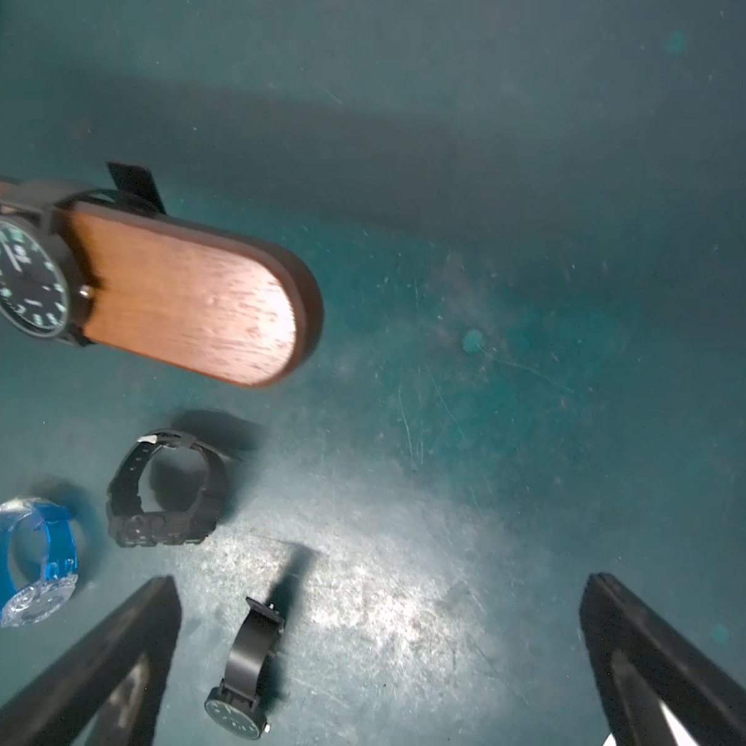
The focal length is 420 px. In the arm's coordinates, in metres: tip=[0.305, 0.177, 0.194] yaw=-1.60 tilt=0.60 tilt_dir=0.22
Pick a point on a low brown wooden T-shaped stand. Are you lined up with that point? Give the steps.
Low brown wooden T-shaped stand: pixel (206, 301)
Where the gripper would land if it went straight down: (423, 481)
Error right in the image ≈ -0.062 m
Error up in the image ≈ 0.074 m
Image right, in the arm's axes = (cos(yaw), sin(yaw)) = (cos(-1.60), sin(-1.60)) = (-0.029, -1.000)
Image up, in the arm's axes = (-sin(yaw), cos(yaw)) = (1.000, -0.029)
Move = error right × image right + error up × image up = -0.062 × (-0.029, -1.000) + 0.074 × (1.000, -0.029) = (0.076, 0.060) m
Target = tip + move = (0.305, 0.177) + (0.076, 0.060) = (0.381, 0.237) m
Length of the move = √(0.076² + 0.060²) = 0.097 m
Lined up (within 0.02 m)? 0.097 ≥ 0.02, so no
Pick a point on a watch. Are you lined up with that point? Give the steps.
Watch: pixel (160, 526)
Where the gripper would land if it went straight down: (423, 481)
Error right in the image ≈ -0.152 m
Error up in the image ≈ -0.022 m
Image right, in the arm's axes = (cos(yaw), sin(yaw)) = (cos(-1.60), sin(-1.60)) = (-0.029, -1.000)
Image up, in the arm's axes = (-sin(yaw), cos(yaw)) = (1.000, -0.029)
Move = error right × image right + error up × image up = -0.152 × (-0.029, -1.000) + (-0.022) × (1.000, -0.029) = (-0.018, 0.153) m
Target = tip + move = (0.305, 0.177) + (-0.018, 0.153) = (0.287, 0.330) m
Length of the move = √((-0.018)² + 0.153²) = 0.154 m
Lined up (within 0.02 m)? 0.154 ≥ 0.02, so no
